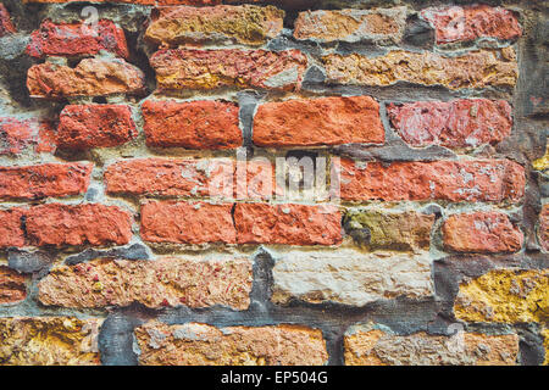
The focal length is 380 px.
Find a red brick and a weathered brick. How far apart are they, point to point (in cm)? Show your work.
Red brick: pixel (433, 179), depth ≈ 43.7 cm
Weathered brick: pixel (150, 284), depth ≈ 43.7 cm
Difference across the image ≈ 34.3 cm
Depth difference = 43.7 − 43.7 = 0.0 cm
Total distance = √(difference across the image² + depth difference²) = √(34.3² + 0.0²) = 34.3 cm
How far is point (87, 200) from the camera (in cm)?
44.6
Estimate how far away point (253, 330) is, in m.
0.433
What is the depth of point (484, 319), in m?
0.436
